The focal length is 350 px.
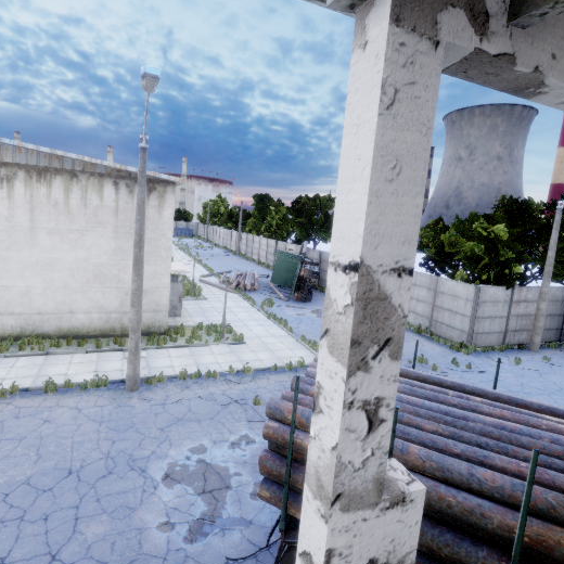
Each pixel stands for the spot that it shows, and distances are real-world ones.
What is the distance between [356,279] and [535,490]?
4.51m

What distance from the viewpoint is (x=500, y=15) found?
1.98 m

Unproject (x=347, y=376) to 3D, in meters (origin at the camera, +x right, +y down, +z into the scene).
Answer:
(0.36, 0.53, 2.03)

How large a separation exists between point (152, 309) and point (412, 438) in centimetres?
1490

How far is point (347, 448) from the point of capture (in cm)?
214

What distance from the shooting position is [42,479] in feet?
26.8

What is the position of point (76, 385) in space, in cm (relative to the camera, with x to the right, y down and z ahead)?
(-743, 370, 1227)

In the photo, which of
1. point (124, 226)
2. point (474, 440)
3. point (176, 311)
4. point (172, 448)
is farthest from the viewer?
point (176, 311)

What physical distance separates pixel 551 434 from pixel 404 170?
597cm

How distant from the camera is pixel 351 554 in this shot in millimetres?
2326

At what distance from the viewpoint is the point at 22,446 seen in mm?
9098

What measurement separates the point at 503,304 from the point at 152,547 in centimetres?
2216

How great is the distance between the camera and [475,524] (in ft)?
15.4

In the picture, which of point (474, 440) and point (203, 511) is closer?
point (474, 440)

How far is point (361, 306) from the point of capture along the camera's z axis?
6.47 feet

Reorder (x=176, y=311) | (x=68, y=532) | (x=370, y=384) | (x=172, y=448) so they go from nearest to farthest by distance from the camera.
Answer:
(x=370, y=384), (x=68, y=532), (x=172, y=448), (x=176, y=311)

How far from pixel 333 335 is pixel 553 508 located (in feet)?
14.2

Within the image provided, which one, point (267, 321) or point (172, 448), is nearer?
point (172, 448)

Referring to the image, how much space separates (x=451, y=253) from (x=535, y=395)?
41.9 feet

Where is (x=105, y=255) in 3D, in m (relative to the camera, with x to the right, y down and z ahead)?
(-8.53, -1.30, 16.09)

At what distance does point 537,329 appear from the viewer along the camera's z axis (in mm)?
22028

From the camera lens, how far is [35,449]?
356 inches

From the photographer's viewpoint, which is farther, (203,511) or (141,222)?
(141,222)
